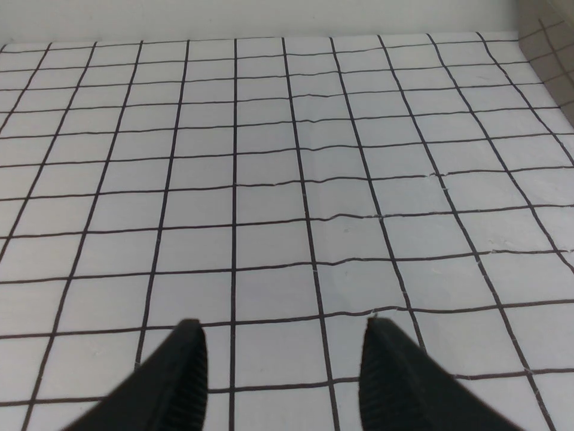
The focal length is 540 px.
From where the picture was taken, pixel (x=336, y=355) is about 267 mm away.
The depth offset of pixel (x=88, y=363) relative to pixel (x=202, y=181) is -107 mm.
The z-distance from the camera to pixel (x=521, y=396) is 250 mm.
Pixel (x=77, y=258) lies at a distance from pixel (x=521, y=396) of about 246 mm.
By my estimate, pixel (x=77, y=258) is 315 mm from the camera.
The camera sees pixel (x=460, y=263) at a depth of 312 mm.
